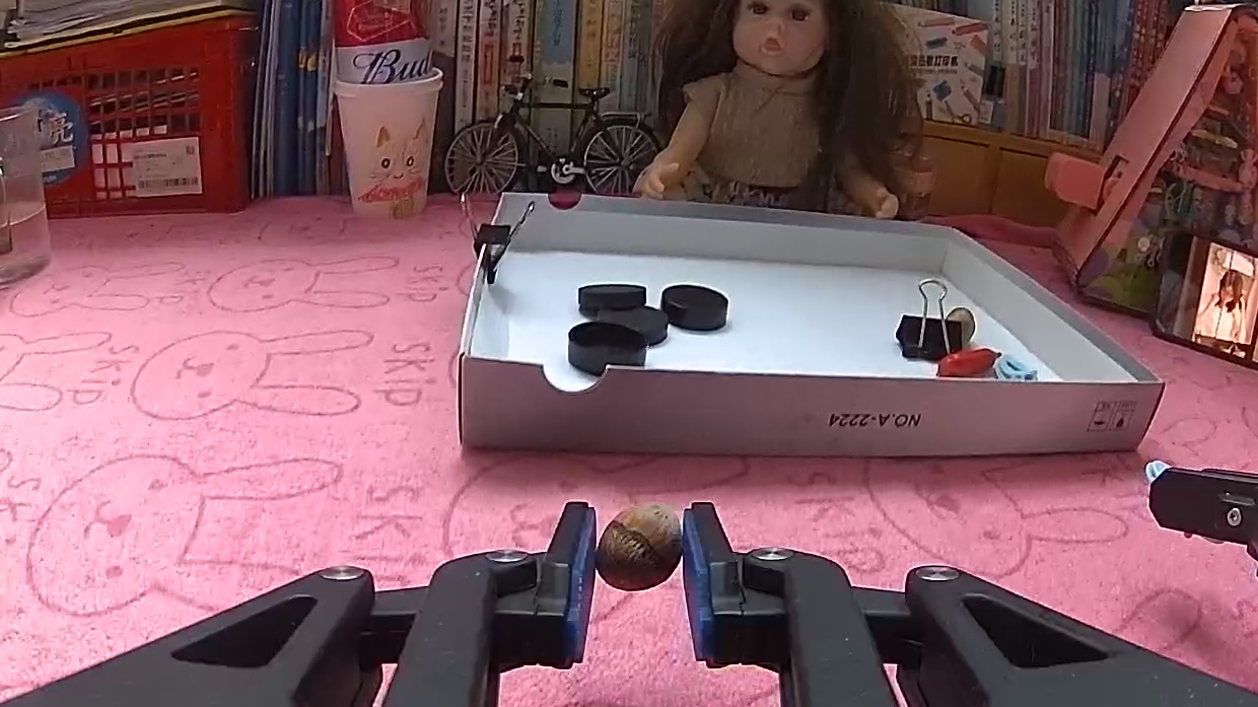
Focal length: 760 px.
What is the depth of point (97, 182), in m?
0.483
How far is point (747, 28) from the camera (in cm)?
49.2
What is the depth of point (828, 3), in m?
0.476
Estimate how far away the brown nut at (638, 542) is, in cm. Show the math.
Physical size ≈ 1.7 cm
Edge pixels: (636, 506), (641, 590)
Size in pixels = √((641 - 636)² + (590 - 506)²) = 84 px
Depth = focal length × physical size / size in pixels = 760 × 1.7 / 84 = 15.4 cm
